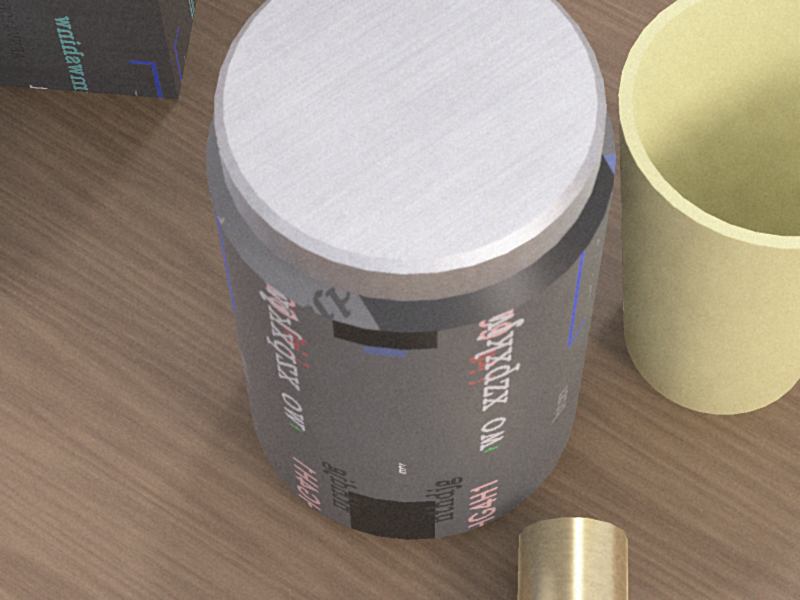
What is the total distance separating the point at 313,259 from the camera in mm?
373

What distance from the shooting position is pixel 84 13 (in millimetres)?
521

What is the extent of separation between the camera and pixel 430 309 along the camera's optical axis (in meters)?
0.38

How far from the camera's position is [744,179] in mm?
498

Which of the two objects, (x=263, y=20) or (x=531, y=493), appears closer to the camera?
(x=263, y=20)

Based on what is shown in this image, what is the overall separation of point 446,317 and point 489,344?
16 mm

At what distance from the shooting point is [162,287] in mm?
525

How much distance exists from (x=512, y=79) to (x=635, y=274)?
0.09 metres

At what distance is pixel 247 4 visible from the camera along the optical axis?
57.1 cm

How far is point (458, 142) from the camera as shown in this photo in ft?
1.25

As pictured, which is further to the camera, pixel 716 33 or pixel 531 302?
pixel 716 33

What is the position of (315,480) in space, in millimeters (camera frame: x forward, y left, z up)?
(468, 21, -44)

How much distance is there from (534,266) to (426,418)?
5.2cm

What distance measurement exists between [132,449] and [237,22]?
0.14 metres

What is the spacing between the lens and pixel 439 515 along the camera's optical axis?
470 millimetres

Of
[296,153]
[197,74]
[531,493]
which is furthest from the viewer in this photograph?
[197,74]

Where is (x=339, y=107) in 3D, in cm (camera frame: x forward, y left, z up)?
(38.4, 1.2, 3.9)
